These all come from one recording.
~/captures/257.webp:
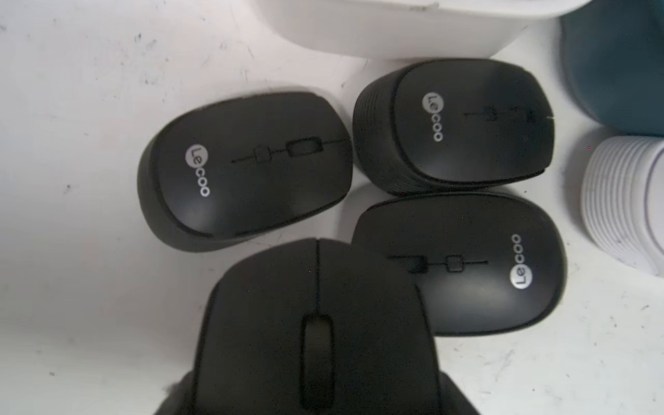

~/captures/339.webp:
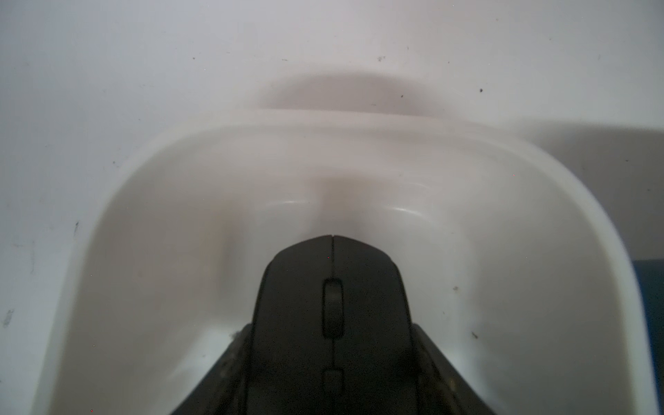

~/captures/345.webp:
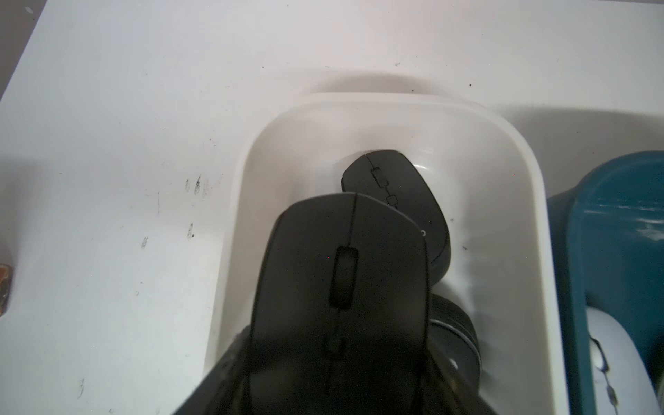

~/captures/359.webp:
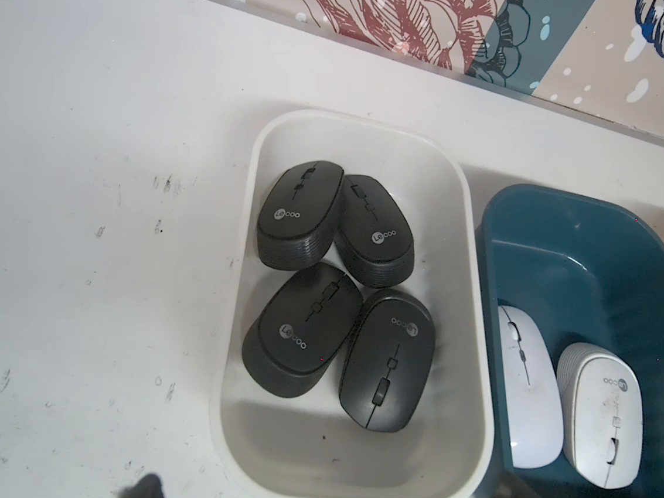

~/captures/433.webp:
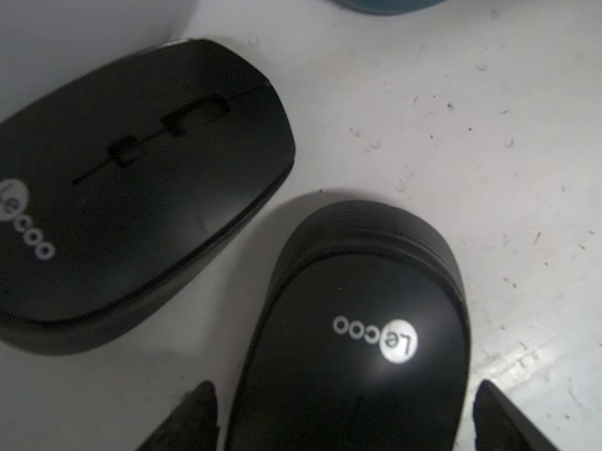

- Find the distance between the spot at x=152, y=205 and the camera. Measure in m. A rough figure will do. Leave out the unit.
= 0.08
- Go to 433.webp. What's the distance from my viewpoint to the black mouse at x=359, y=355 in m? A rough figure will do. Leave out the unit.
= 0.08
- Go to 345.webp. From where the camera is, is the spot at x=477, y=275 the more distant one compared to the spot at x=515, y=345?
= Yep
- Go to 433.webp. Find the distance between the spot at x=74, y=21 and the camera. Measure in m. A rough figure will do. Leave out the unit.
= 0.08
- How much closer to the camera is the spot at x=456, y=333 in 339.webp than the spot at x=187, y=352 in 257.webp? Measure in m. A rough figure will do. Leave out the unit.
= 0.05
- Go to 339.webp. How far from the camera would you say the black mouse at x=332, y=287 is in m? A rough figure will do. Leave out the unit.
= 0.08
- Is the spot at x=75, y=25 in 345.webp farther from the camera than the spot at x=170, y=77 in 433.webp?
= Yep
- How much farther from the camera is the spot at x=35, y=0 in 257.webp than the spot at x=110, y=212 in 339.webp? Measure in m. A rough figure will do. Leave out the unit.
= 0.10
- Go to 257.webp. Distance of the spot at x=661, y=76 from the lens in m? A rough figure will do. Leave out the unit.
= 0.14
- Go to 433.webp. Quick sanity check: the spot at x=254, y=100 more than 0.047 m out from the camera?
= Yep
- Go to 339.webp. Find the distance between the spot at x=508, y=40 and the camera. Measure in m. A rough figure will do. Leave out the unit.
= 0.15
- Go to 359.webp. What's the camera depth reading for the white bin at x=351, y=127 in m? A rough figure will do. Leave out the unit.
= 0.31
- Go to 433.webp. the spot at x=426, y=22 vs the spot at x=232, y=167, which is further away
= spot at x=426, y=22
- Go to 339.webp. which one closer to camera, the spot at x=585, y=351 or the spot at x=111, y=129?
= spot at x=585, y=351
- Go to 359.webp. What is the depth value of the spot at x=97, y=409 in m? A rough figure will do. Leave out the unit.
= 0.25
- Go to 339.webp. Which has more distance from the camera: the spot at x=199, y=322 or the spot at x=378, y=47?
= spot at x=378, y=47
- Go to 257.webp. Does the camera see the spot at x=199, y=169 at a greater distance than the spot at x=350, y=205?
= Nope
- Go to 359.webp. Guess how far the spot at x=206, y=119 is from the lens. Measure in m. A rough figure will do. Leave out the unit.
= 0.36
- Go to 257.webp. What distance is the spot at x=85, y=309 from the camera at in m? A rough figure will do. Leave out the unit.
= 0.16
